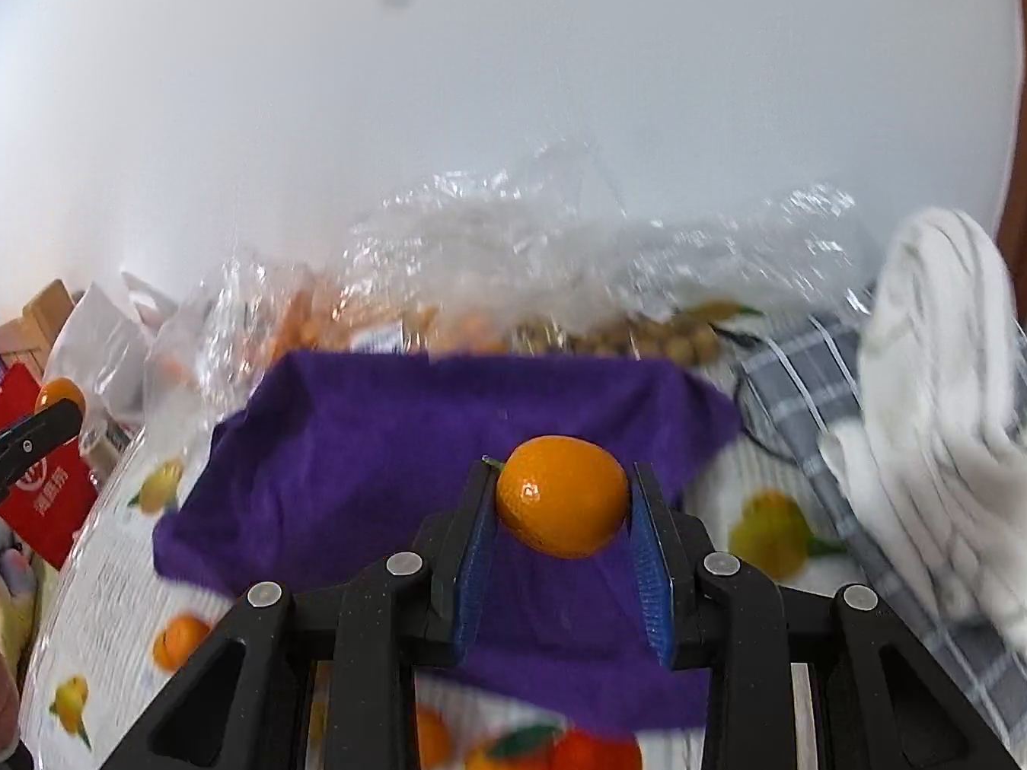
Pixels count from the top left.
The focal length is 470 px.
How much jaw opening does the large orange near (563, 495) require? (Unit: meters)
roughly 0.031 meters
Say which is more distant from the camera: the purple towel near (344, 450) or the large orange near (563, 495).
The more distant is the purple towel.
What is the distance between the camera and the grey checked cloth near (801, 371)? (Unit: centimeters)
Close to 28.0 centimeters.
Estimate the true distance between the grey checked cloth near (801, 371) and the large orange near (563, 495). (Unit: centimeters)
It's about 23.9 centimeters.
